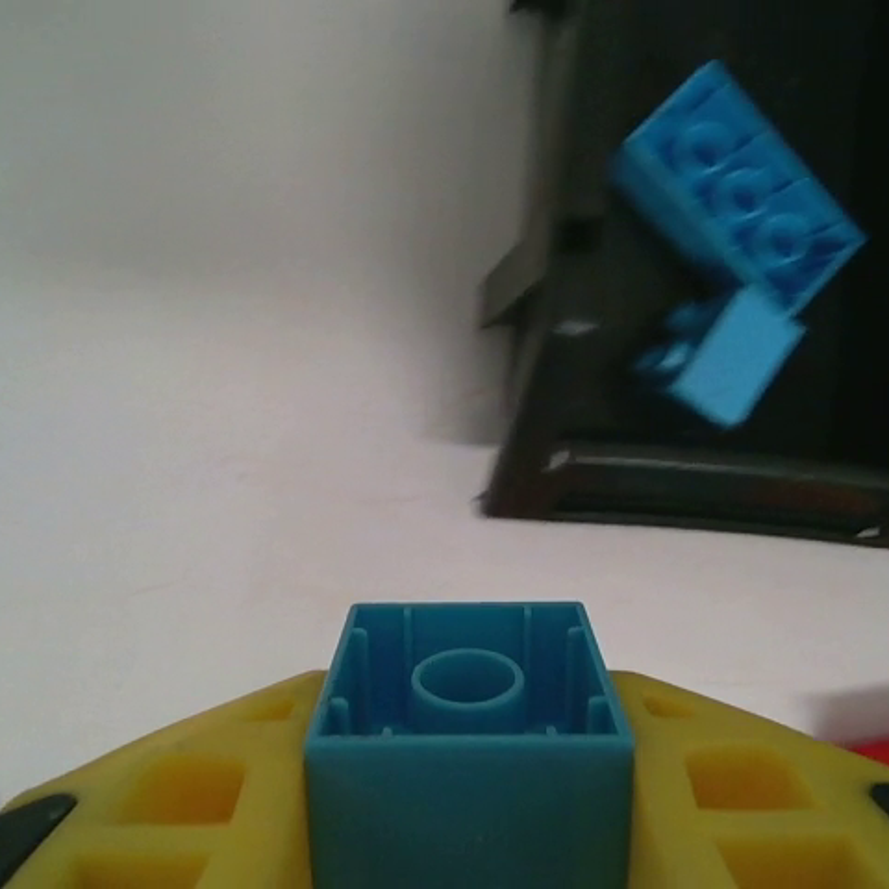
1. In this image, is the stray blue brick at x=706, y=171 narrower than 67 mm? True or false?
true
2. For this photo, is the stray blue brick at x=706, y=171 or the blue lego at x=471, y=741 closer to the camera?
the blue lego
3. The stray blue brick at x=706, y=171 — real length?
64 mm
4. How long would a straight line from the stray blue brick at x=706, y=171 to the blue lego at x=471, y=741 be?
170 mm
